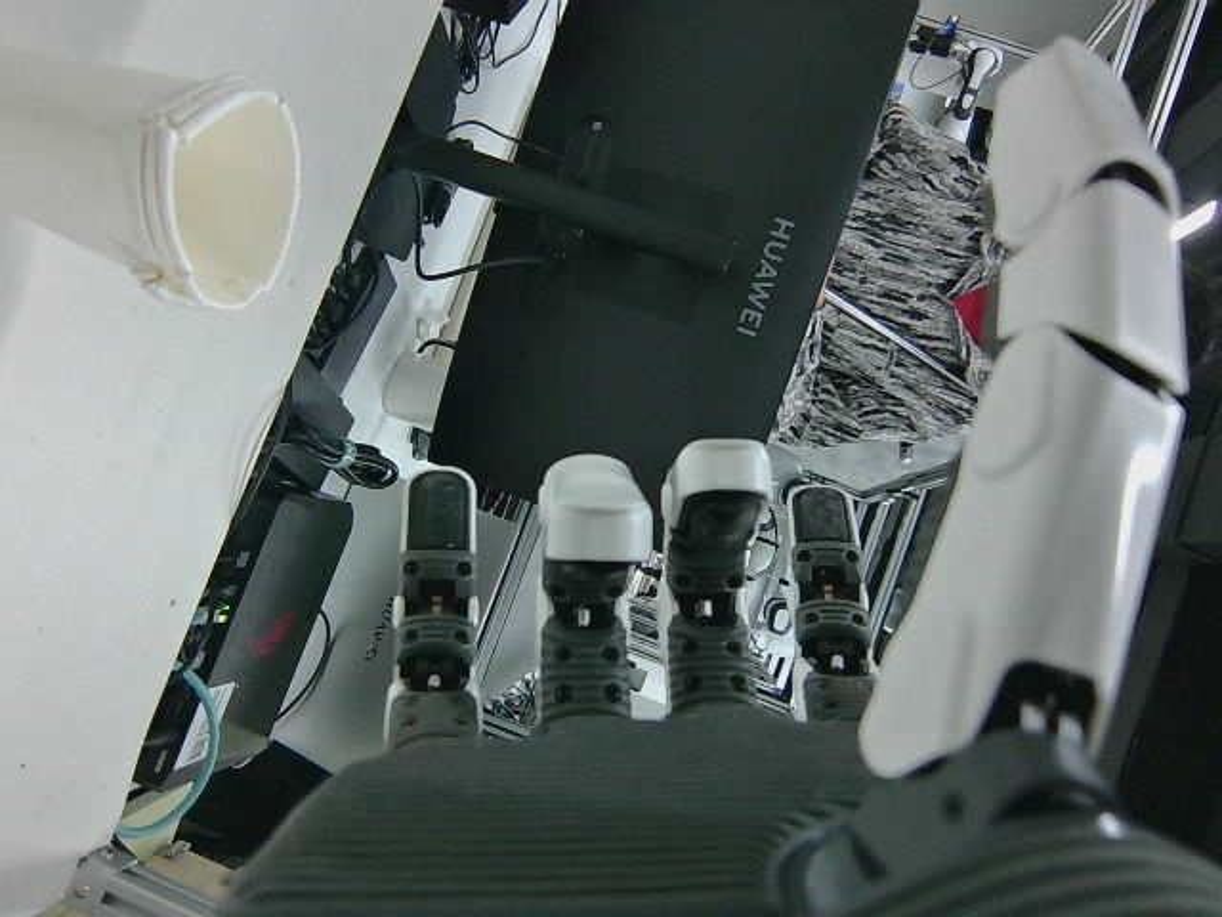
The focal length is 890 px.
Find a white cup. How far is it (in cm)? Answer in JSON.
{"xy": [163, 172], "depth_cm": 33.8}
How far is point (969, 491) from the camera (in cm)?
10.0
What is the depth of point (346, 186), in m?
0.621
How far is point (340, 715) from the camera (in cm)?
95.8
